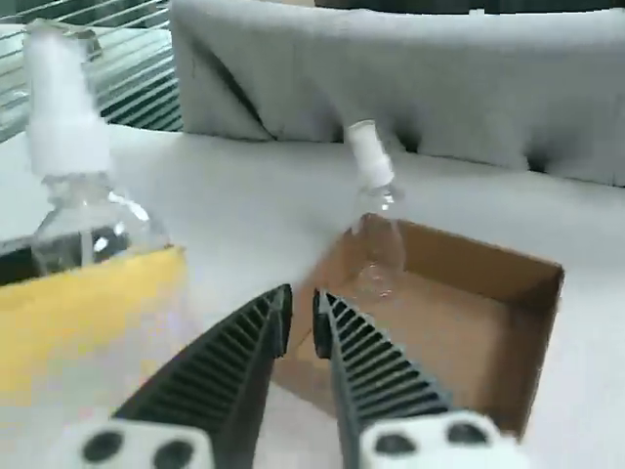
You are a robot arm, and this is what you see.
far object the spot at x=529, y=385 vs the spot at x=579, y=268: spot at x=579, y=268
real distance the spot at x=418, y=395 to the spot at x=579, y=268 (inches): 13.7
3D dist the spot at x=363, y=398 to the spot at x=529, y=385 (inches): 9.4
